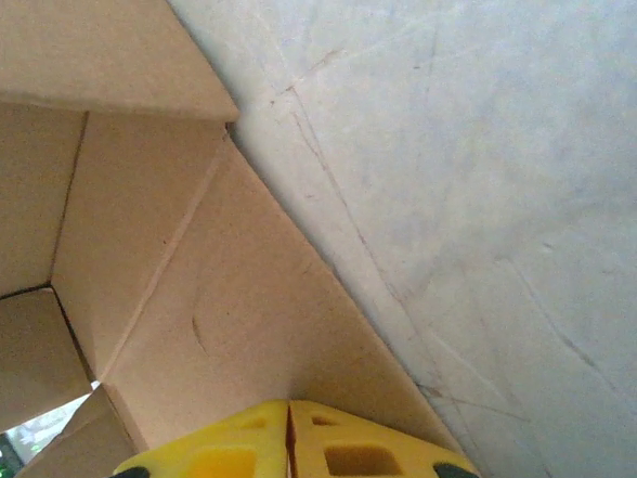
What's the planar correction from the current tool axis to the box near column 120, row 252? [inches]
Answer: 2.0 inches left; 0.8 inches up
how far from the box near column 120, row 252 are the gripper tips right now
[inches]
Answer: 2.7 inches
